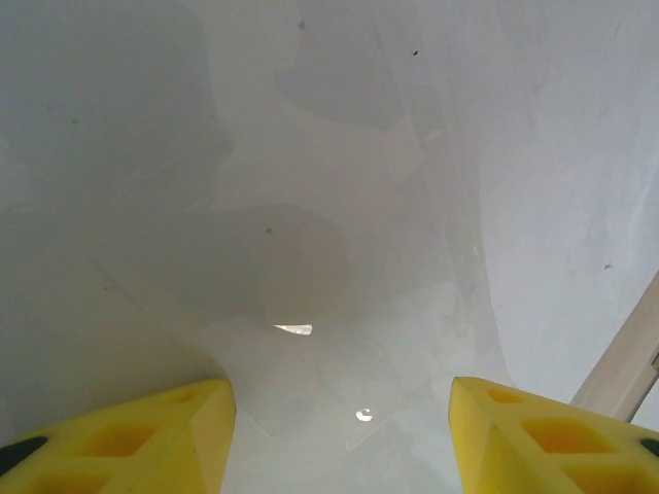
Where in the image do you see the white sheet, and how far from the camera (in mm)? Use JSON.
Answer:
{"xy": [310, 206], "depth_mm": 88}

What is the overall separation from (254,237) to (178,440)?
1.57 inches

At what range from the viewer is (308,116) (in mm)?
82

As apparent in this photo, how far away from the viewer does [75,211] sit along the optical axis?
69mm

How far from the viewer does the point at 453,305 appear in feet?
0.390

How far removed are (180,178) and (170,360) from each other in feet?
0.126

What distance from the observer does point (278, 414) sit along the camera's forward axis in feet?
0.336

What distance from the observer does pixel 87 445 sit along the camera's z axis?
6.4 centimetres

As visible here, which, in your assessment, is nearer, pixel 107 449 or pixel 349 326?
pixel 107 449

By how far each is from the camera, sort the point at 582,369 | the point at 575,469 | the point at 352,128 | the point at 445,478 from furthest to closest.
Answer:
the point at 582,369
the point at 445,478
the point at 352,128
the point at 575,469

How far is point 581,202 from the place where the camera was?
0.432ft

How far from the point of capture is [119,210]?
0.235 feet

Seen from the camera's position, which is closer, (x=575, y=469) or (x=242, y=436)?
(x=575, y=469)

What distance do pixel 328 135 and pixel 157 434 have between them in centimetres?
6.4

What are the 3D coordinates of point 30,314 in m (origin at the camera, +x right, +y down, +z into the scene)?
(-0.054, 0.012, 0.070)

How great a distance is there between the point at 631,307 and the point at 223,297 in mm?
173

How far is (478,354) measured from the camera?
0.132m

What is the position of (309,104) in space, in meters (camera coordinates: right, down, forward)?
(-0.005, -0.029, 0.081)
